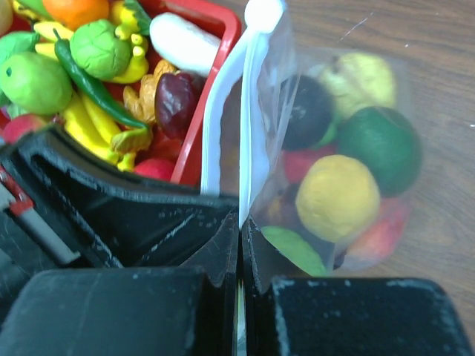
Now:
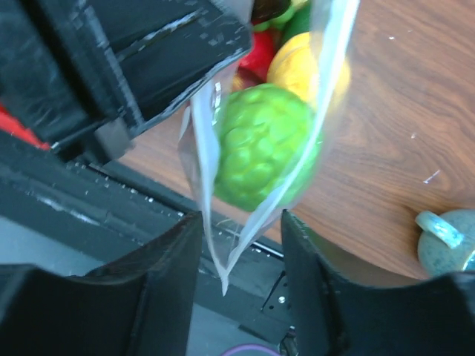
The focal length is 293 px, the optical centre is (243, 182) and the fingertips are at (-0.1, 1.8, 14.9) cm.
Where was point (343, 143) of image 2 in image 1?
[420, 240]
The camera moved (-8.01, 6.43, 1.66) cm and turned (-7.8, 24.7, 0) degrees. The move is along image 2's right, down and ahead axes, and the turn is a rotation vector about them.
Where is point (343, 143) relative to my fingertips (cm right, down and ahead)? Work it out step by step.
Match in image 1: (420, 240)
Lens distortion: small
Corrected for the turn = (420, 240) rotated by (7.8, -24.7, 0) degrees = (275, 194)
Parallax in x = 275 − 343 = -68 px
Pixels from centre = 275 − 243 = 32 px
Depth = (focal length × move right − pixels from centre × move ahead) ÷ parallax = (293 × (-8.01) − 32 × 1.66) ÷ (-68) = (-2346.93 − 53.12) ÷ (-68) = -2400.05 ÷ (-68) = 35.3 cm
Right of the camera = (x − centre x) × depth ÷ focal length = (343 − 243) × 35.3 ÷ 293 = 12.0 cm
Down from the camera = (y − centre y) × depth ÷ focal length = (143 − 182) × 35.3 ÷ 293 = -4.7 cm
Offset = (right, down, depth) − fingertips = (12.0, -4.7, 35.3) − (-0.1, 1.8, 14.9) = (12.1, -6.5, 20.4) cm
Between the fingers? no
